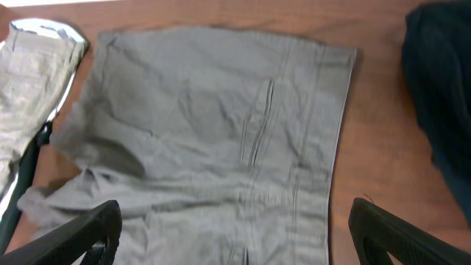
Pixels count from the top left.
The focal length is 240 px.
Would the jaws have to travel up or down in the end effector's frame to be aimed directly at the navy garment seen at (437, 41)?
up

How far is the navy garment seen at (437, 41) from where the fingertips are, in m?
0.293

